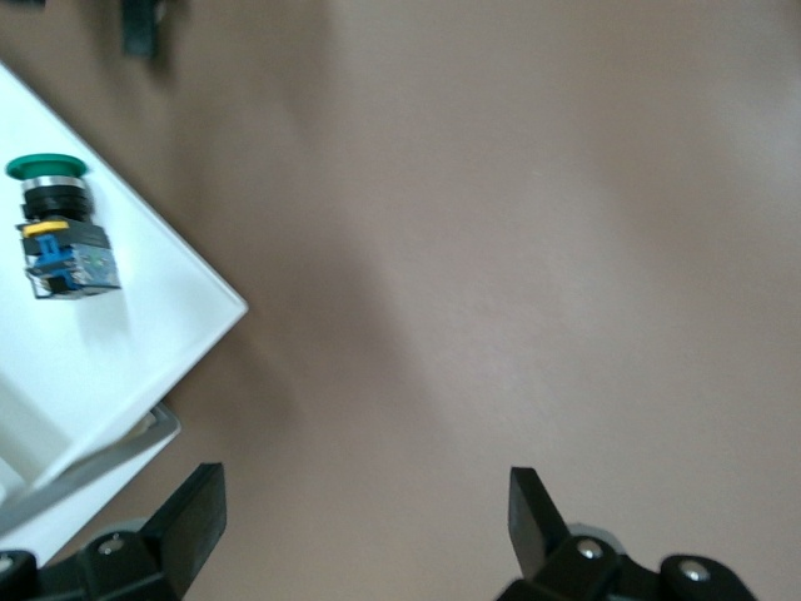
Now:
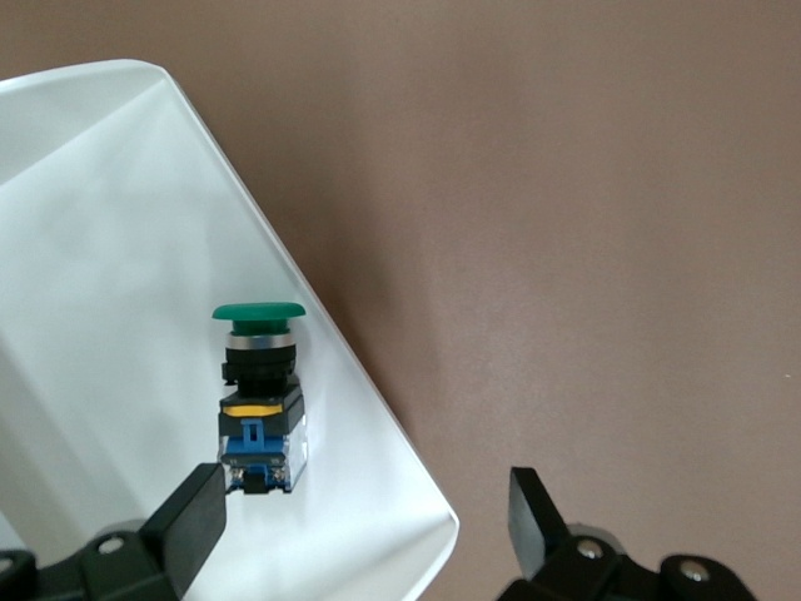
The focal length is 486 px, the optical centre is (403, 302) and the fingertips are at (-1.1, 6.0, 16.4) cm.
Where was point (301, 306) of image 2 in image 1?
[80, 161]
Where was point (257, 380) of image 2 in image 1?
[48, 210]
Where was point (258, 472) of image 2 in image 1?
[59, 276]
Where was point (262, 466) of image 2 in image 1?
[62, 272]
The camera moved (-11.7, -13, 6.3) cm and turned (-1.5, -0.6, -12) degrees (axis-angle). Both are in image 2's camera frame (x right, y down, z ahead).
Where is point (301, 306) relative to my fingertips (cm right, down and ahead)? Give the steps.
Match in image 1: (80, 161)
Lens distortion: small
Corrected for the turn = (80, 161) rotated by (1.5, 0.6, 12) degrees = (122, 84)
Shift in y = 84 - 306 = -222 px
Pixels from centre = 84 - 302 = -218 px
Depth = (focal length * move down - pixels from centre * move ahead) / shift = (486 * (-13) - (-218) * 6.3) / (-222) = (-6318 - (-1373.4)) / (-222) = -4944.6 / (-222) = 22.3 cm
Right of the camera = (x - centre x) * depth / focal length = (301 - 403) * 22.3 / 486 = -4.7 cm
Down from the camera = (y - centre y) * depth / focal length = (306 - 302) * 22.3 / 486 = 0.2 cm
From the fingertips = (right, down, depth) - fingertips = (-4.7, 0.2, 22.3) - (-1.1, 6.0, 16.4) = (-3.6, -5.8, 5.9) cm
Between the fingers? no
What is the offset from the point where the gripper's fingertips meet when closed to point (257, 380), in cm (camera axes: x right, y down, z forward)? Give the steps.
Match in image 1: (48, 210)
Lens distortion: small
Corrected for the turn = (48, 210) rotated by (1.5, 0.6, 12) degrees = (81, 126)
Shift in y = 126 - 380 = -254 px
Pixels from centre = 126 - 302 = -176 px
Depth = (focal length * move down - pixels from centre * move ahead) / shift = (486 * (-13) - (-176) * 6.3) / (-254) = (-6318 - (-1108.8)) / (-254) = -5209.2 / (-254) = 20.5 cm
Right of the camera = (x - centre x) * depth / focal length = (257 - 403) * 20.5 / 486 = -6.2 cm
Down from the camera = (y - centre y) * depth / focal length = (380 - 302) * 20.5 / 486 = 3.3 cm
From the fingertips = (right, down, depth) - fingertips = (-6.2, 3.3, 20.5) - (-1.1, 6.0, 16.4) = (-5.1, -2.7, 4.1) cm
Between the fingers? no
